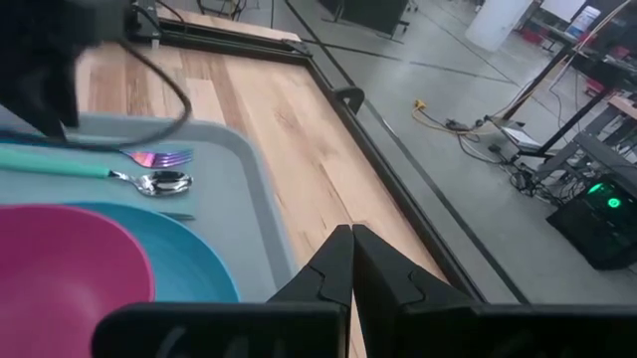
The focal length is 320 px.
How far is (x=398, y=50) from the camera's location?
4.085 meters

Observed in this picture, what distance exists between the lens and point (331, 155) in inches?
21.11

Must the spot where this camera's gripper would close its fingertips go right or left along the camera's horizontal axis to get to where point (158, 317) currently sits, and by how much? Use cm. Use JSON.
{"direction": "left", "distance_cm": 2.8}

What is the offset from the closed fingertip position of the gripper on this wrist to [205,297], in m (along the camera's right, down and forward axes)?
(-0.112, 0.086, 0.179)

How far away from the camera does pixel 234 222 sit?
371 millimetres

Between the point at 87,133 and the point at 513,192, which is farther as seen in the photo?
the point at 513,192

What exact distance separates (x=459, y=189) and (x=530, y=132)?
168.3 centimetres

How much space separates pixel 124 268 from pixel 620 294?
2.995 meters

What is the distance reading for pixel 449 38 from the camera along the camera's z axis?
512.6cm

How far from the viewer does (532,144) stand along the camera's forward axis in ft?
10.328

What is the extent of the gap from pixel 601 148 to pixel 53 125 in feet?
10.331

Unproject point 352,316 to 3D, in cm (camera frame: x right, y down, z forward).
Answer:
(3.5, 14.4, 34.2)

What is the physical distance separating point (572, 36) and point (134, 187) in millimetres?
3258

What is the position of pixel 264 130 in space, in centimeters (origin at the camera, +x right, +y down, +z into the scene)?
(-8.8, -8.0, 51.9)

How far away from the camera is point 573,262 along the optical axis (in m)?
2.259

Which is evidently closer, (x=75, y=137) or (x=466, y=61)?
(x=75, y=137)

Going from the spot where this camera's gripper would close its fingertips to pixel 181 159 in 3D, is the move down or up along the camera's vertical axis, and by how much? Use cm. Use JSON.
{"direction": "up", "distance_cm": 4.5}

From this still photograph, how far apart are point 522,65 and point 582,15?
2566 mm

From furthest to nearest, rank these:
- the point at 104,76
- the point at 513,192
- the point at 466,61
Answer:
the point at 466,61 → the point at 513,192 → the point at 104,76

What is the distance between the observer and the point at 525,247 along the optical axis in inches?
85.79

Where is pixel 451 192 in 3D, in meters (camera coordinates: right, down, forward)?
(0.953, 0.085, 2.332)

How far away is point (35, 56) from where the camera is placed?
0.761ft

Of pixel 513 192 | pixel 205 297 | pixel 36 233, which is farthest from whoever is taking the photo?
pixel 513 192

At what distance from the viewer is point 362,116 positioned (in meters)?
2.656

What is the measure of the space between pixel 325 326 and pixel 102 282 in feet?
0.923

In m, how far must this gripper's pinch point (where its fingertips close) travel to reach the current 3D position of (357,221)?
0.346

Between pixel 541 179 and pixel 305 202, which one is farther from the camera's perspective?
pixel 541 179
